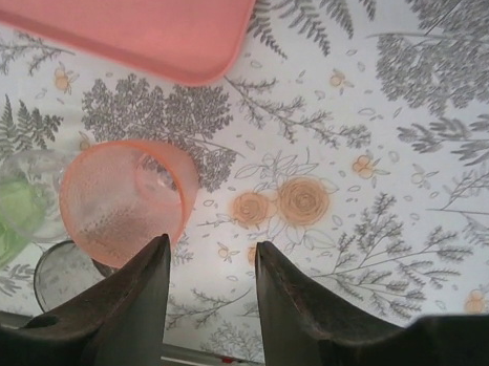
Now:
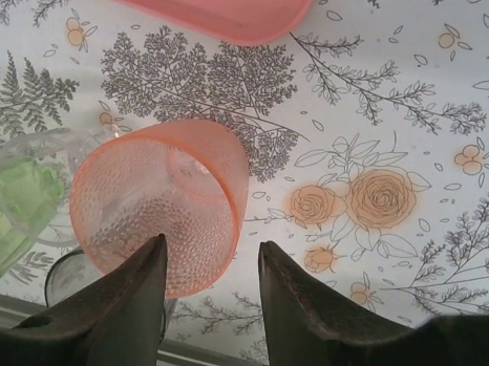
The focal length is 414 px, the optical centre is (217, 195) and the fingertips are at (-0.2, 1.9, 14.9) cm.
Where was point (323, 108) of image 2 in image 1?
[253, 132]
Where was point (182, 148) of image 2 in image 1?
[152, 155]
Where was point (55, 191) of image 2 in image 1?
[41, 204]
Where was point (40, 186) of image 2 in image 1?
[30, 199]
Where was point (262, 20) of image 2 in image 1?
[204, 68]
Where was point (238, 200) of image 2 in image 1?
[193, 207]
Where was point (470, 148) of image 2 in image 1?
[363, 158]
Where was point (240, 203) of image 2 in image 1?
[194, 210]
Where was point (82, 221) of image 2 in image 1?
[68, 215]
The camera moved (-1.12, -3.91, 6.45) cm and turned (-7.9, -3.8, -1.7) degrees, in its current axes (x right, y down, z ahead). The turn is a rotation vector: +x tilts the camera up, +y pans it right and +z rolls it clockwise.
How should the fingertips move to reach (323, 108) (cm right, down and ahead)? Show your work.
Same point in image 1: (253, 132)
Lens distortion: small
Corrected for the turn = (253, 132) rotated by (7.9, 3.8, 1.7) degrees = (285, 73)
Disparity in x = 285 - 323 = -38 px
Pixels from centre = 285 - 217 = 68 px
Depth = (focal length × move right - pixels from centre × move ahead) / disparity = (414 × (-1.12) - 68 × 6.45) / (-38) = (-463.68 - 438.6) / (-38) = -902.28 / (-38) = 23.7 cm
Right of the camera = (x - centre x) × depth / focal length = (323 - 217) × 23.7 / 414 = 6.1 cm
Down from the camera = (y - centre y) × depth / focal length = (108 - 195) × 23.7 / 414 = -5.0 cm
Offset = (right, down, depth) - fingertips = (6.1, -5.0, 23.7) - (-0.2, 1.9, 14.9) = (6.3, -6.9, 8.8) cm
Between the fingers? no
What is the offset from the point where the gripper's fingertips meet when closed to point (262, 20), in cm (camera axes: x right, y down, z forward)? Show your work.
Same point in image 1: (204, 68)
Lens distortion: small
Corrected for the turn = (204, 68) rotated by (7.9, 3.8, 1.7) degrees = (236, 2)
Disparity in x = 236 - 262 = -26 px
Pixels from centre = 236 - 217 = 19 px
Depth = (focal length × move right - pixels from centre × move ahead) / disparity = (414 × (-1.12) - 19 × 6.45) / (-26) = (-463.68 - 122.55) / (-26) = -586.23 / (-26) = 22.5 cm
Right of the camera = (x - centre x) × depth / focal length = (262 - 217) × 22.5 / 414 = 2.4 cm
Down from the camera = (y - centre y) × depth / focal length = (20 - 195) × 22.5 / 414 = -9.5 cm
Offset = (right, down, depth) - fingertips = (2.4, -9.5, 22.5) - (-0.2, 1.9, 14.9) = (2.6, -11.4, 7.6) cm
Between the fingers? no
